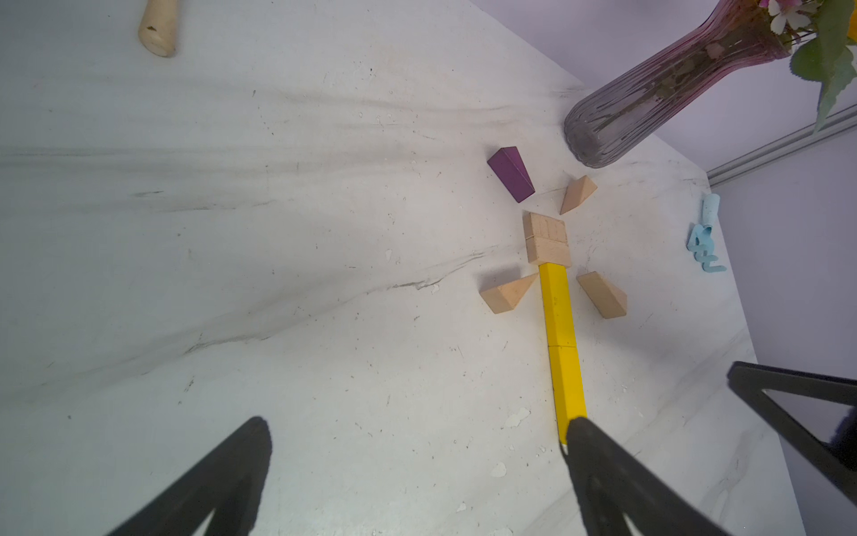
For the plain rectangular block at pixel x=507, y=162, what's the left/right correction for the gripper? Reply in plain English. In the left-right direction, the plain rectangular block at pixel x=507, y=162 is displaced from the claw by 99 mm right.
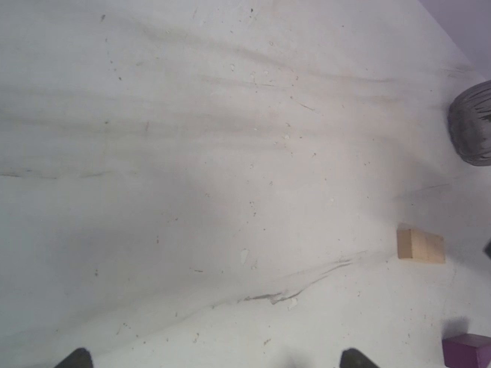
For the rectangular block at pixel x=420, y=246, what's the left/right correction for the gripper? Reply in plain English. In the left-right direction, the rectangular block at pixel x=420, y=246 is displaced from the claw by 201 mm right.
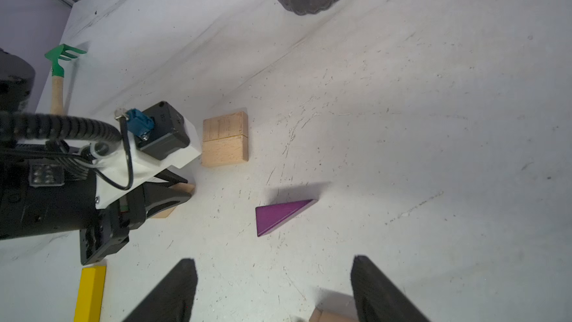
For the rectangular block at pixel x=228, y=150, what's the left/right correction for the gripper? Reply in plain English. In the left-right direction, the rectangular block at pixel x=228, y=150 is displaced from the claw by 55 mm left.
